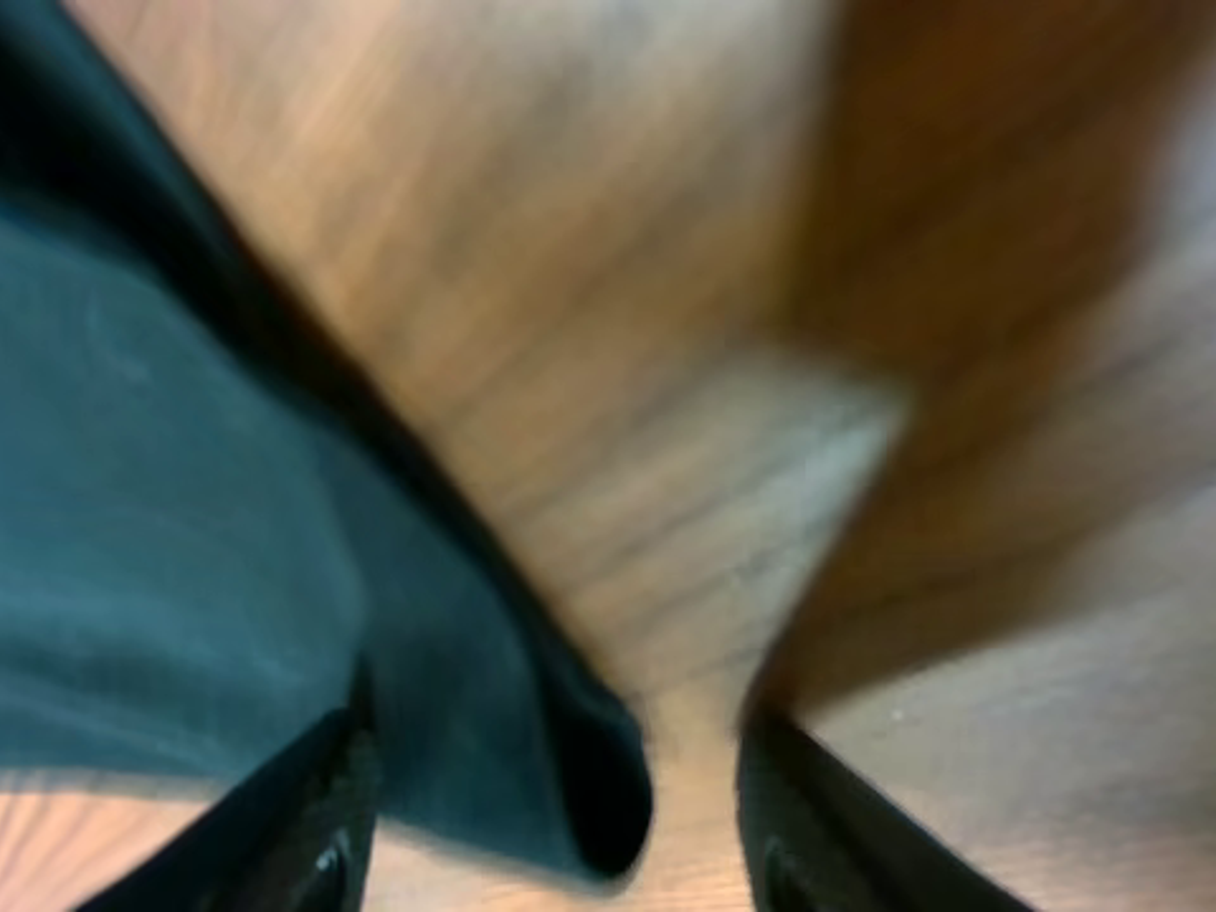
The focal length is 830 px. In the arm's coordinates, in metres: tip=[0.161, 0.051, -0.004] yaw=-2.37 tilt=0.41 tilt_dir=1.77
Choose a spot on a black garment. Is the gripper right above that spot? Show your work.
Black garment: at (110, 520)
Spot straight below the gripper: (563, 715)
Error right in the image ≈ -0.053 m
Error up in the image ≈ 0.022 m
Image right, in the arm's axes = (cos(yaw), sin(yaw)) = (cos(-2.37), sin(-2.37)) = (-0.717, -0.697)
Image up, in the arm's axes = (-sin(yaw), cos(yaw)) = (0.697, -0.717)
Move = error right × image right + error up × image up = -0.053 × (-0.717, -0.697) + 0.022 × (0.697, -0.717) = (0.053, 0.021) m
Target = tip + move = (0.161, 0.051) + (0.053, 0.021) = (0.214, 0.072) m
Distance to move = √(0.053² + 0.021²) = 0.057 m
Lined up (within 0.02 m)? 0.057 ≥ 0.02, so no
